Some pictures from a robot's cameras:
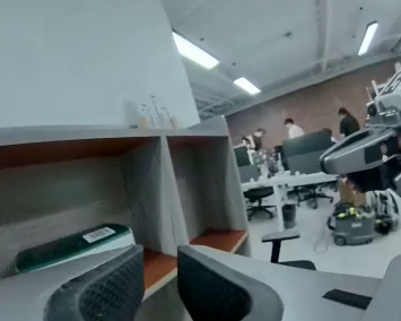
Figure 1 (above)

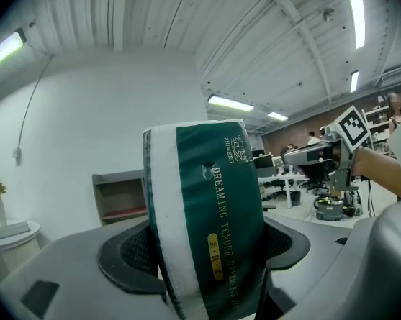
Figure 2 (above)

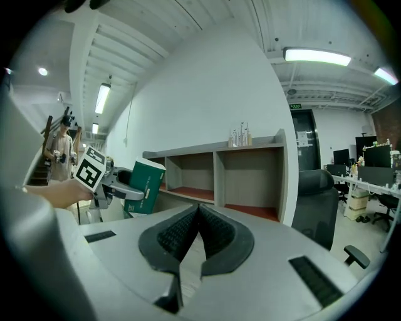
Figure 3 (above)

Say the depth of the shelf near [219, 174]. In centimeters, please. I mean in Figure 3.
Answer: It's 40.3 centimetres away.
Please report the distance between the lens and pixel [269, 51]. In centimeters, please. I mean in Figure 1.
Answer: Its depth is about 311.0 centimetres.
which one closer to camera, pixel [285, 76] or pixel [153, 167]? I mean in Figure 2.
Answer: The closer one is pixel [153, 167].
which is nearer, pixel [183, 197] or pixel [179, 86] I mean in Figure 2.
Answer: Pixel [183, 197] is nearer.
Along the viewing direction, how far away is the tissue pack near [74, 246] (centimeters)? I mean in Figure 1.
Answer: Roughly 17.2 centimetres.
